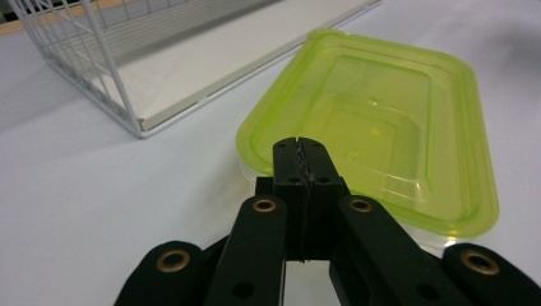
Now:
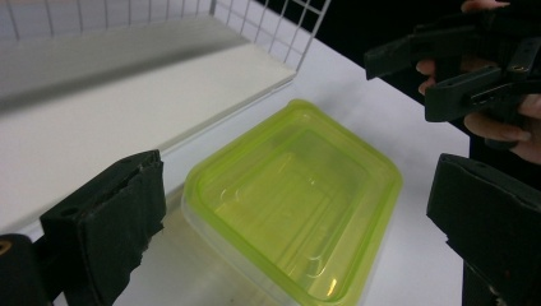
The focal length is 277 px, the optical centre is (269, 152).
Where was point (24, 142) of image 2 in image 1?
[214, 44]
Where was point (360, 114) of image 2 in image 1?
[457, 14]
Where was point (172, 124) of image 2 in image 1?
[298, 29]
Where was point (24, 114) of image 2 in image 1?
[208, 33]
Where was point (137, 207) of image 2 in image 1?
on the gripper
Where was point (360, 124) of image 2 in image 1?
[458, 20]
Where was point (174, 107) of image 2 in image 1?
[295, 21]
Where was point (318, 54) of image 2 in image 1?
out of view
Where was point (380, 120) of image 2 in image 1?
[481, 15]
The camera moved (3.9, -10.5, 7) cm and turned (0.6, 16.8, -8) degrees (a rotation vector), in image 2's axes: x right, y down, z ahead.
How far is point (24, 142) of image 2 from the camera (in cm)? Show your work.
Match in image 1: (214, 44)
Lens distortion: small
Without the rotation = (214, 44) rotated by (-0.6, -16.8, 8) degrees = (140, 23)
Shift in y = 23 - 142 = -119 px
Pixels from centre = 23 - 152 = -129 px
Depth = (focal length · move down - pixels from centre · move ahead) / shift = (277 · (-10.5) - (-129) · 7) / (-119) = (-2908.5 - (-903)) / (-119) = -2005.5 / (-119) = 16.9 cm
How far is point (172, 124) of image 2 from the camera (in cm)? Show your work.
Match in image 1: (298, 29)
Lens distortion: small
Without the rotation = (298, 29) rotated by (-0.6, -16.8, 8) degrees = (233, 32)
Shift in y = 32 - 124 = -92 px
Pixels from centre = 32 - 152 = -120 px
Depth = (focal length · move down - pixels from centre · move ahead) / shift = (277 · (-10.5) - (-120) · 7) / (-92) = (-2908.5 - (-840)) / (-92) = -2068.5 / (-92) = 22.5 cm
